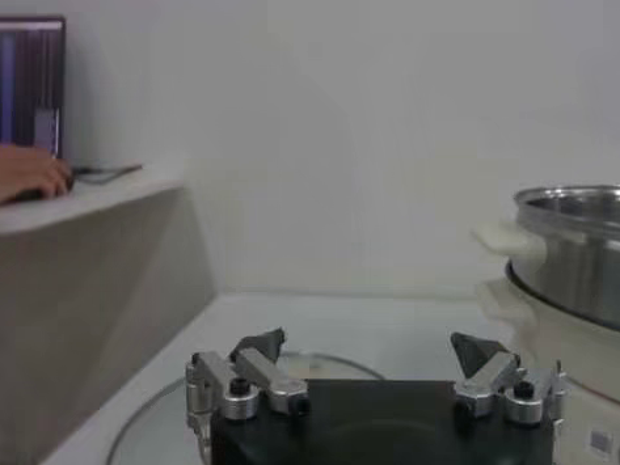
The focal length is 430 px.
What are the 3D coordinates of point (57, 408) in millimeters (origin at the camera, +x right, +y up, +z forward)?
(-508, -355, 919)

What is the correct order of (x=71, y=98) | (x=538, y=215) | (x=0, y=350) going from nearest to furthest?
(x=538, y=215), (x=71, y=98), (x=0, y=350)

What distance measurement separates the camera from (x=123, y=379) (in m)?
0.879

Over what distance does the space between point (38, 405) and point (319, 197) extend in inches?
28.42

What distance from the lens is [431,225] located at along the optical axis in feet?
2.285

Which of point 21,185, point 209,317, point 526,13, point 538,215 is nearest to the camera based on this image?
point 538,215

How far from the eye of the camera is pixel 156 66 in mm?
722

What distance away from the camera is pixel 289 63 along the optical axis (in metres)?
0.676

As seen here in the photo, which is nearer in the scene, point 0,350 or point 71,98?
point 71,98

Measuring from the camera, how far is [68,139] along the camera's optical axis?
78.4 cm

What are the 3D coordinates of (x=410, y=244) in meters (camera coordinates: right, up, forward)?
(0.170, -0.020, 0.712)

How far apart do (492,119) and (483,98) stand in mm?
35

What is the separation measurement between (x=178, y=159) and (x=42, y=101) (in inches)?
8.82

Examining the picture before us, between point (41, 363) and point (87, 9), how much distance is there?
66.2 centimetres

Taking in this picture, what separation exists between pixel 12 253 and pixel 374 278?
26.36 inches

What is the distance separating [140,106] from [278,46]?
255 mm

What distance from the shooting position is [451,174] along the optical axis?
667 mm

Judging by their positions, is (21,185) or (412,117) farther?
(412,117)

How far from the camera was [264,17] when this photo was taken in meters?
0.666

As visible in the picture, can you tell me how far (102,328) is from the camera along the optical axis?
86.1 cm

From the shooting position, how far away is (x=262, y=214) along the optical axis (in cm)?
75.0

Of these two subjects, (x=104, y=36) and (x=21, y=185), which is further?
(x=104, y=36)

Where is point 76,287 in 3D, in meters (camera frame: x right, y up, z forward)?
(-0.433, -0.103, 0.848)
